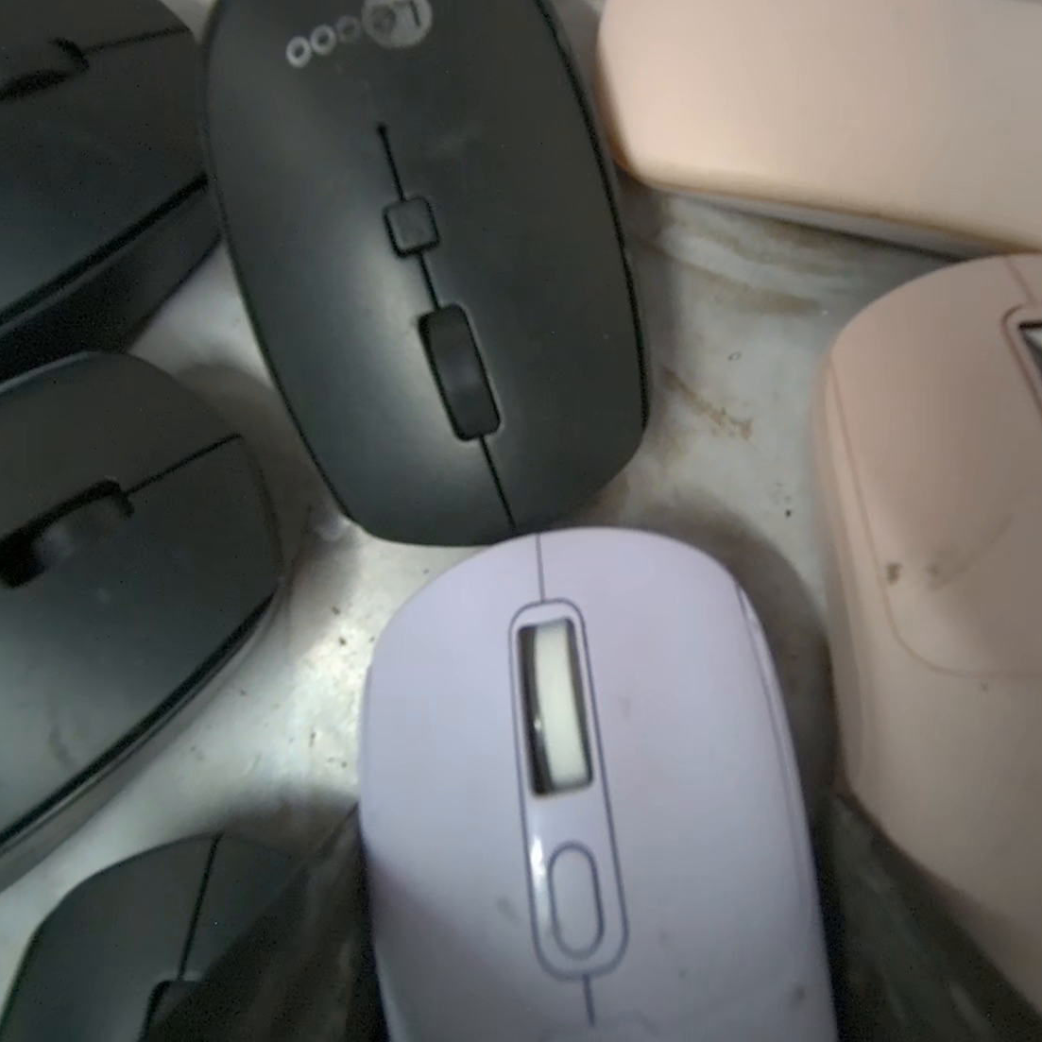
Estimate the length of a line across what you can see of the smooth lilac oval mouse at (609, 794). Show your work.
Actual size ≈ 5.5 cm
Edges: (360, 821), (796, 775)
Size in pixels = sqrt((796 - 360)^2 + (821 - 775)^2) = 438 px
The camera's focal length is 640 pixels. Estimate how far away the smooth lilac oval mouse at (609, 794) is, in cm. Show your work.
Distance from the camera = focal length * actual size / size in pixels = 640 * 5.5 / 438 = 8.0 cm
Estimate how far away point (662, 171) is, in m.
0.100
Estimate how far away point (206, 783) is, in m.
0.109
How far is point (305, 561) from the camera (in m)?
0.112
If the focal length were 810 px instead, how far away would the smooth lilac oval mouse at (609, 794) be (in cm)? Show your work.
Distance from the camera = focal length * actual size / size in pixels = 810 * 5.5 / 438 = 10.2 cm
